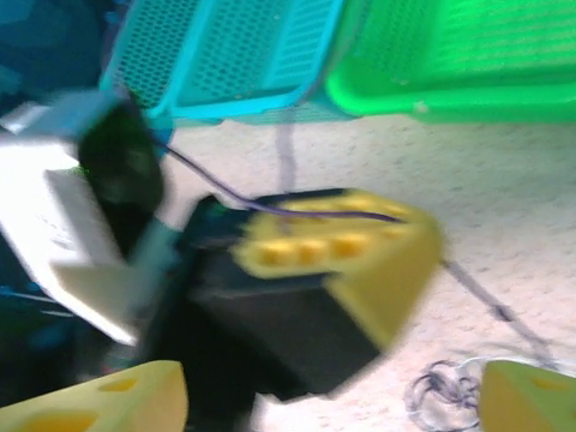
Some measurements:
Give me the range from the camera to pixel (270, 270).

around 14.4 centimeters

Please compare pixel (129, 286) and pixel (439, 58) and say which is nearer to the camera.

pixel (129, 286)

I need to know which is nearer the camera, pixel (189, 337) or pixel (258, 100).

pixel (189, 337)

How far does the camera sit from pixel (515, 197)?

around 35.0 centimeters

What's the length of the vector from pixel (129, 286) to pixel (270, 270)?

around 5.1 centimeters

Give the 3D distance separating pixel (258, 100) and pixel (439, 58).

around 17.8 centimeters

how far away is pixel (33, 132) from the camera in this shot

around 12.3 centimeters

